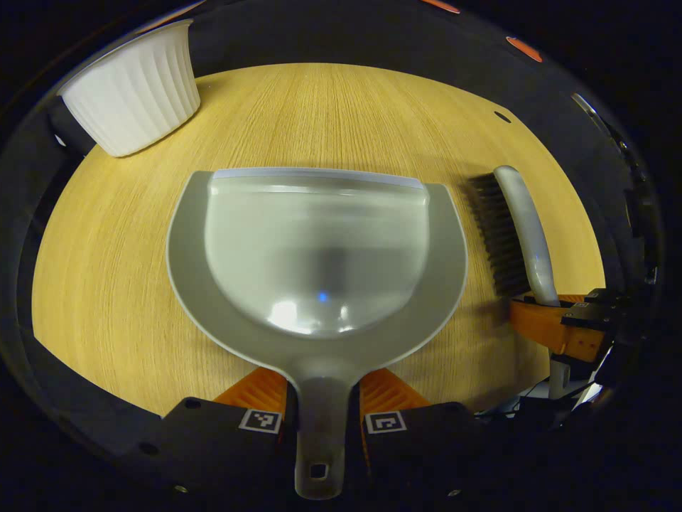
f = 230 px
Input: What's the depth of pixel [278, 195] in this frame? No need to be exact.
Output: 0.16 meters
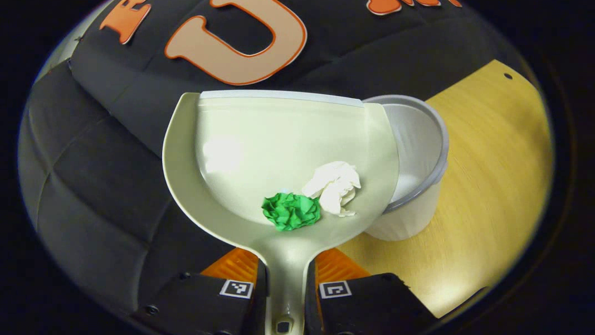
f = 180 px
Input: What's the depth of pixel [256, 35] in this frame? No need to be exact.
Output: 0.28 meters
